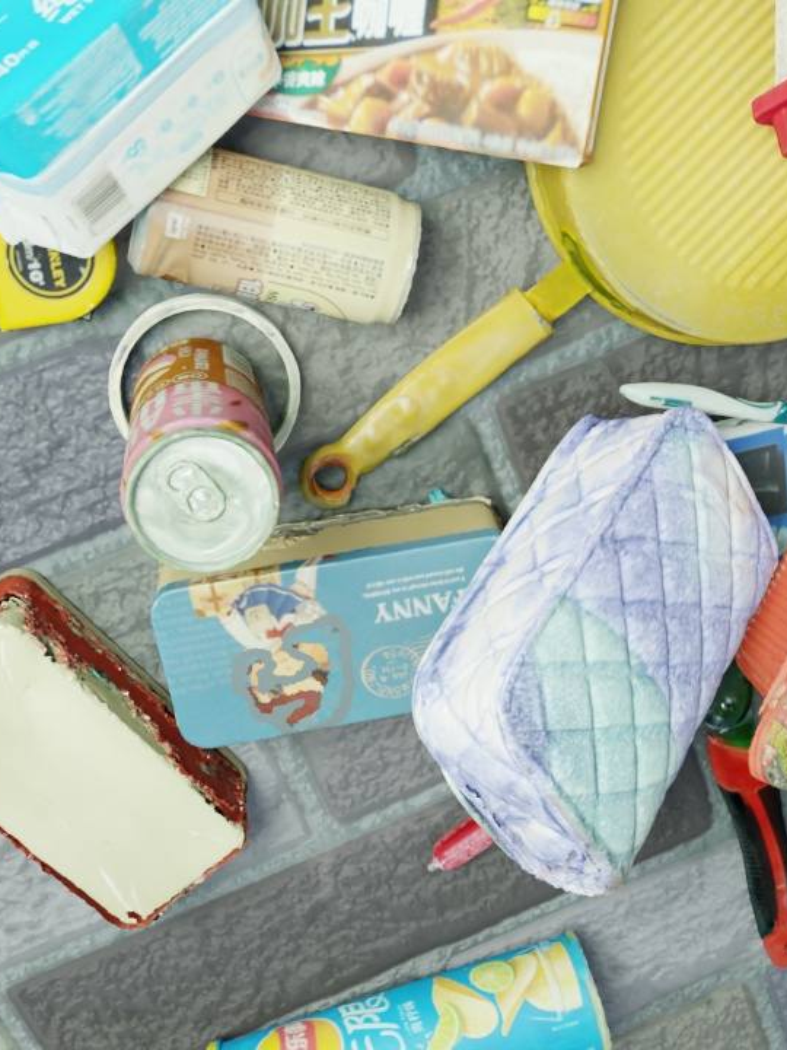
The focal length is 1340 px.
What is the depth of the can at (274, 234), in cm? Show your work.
Endpoints: (137, 218), (413, 279)
True span ≈ 12.1 cm
Apparent span = √((413 - 137)² + (279 - 218)²) = 283 px
Distance from the camera = focal length × true span / apparent span = 1340 × 12.1 / 283 = 57.3 cm
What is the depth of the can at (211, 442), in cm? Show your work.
Endpoints: (201, 338), (201, 574)
True span ≈ 9.5 cm
Apparent span = 574 - 338 = 236 px
Distance from the camera = focal length × true span / apparent span = 1340 × 9.5 / 236 = 53.9 cm
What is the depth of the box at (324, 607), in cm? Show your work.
Endpoints: (151, 603), (495, 541)
True span ≈ 16.5 cm
Apparent span = √((495 - 151)² + (603 - 541)²) = 350 px
Distance from the camera = focal length × true span / apparent span = 1340 × 16.5 / 350 = 63.2 cm
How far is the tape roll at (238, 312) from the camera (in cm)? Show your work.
Endpoints: (107, 374), (300, 374)
True span ≈ 8.8 cm
Apparent span = 300 - 107 = 193 px
Distance from the camera = focal length × true span / apparent span = 1340 × 8.8 / 193 = 61.1 cm
